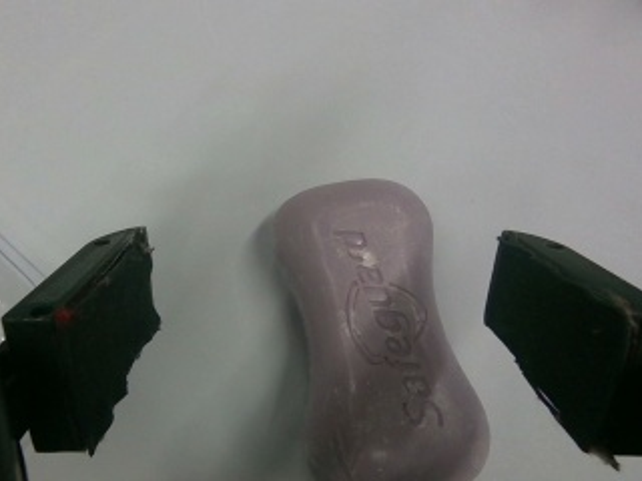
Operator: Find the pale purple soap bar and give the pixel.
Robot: (382, 331)
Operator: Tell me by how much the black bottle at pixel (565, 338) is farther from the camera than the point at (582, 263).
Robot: This photo doesn't show any black bottle.
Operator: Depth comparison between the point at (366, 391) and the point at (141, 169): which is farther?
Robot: the point at (141, 169)
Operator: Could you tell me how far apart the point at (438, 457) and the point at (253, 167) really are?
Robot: roughly 11.4 cm
